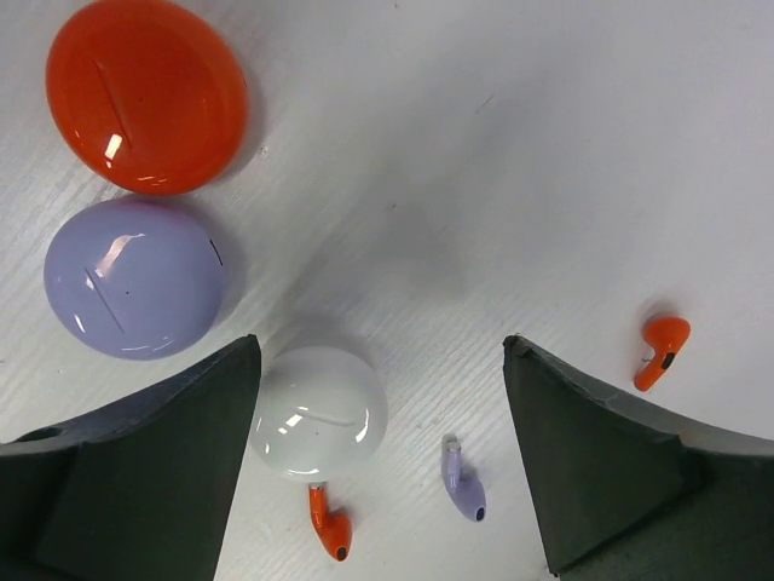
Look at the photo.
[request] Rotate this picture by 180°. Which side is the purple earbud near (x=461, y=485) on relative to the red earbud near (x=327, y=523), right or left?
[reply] left
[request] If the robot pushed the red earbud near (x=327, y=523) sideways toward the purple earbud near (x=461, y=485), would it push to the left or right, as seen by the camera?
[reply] right
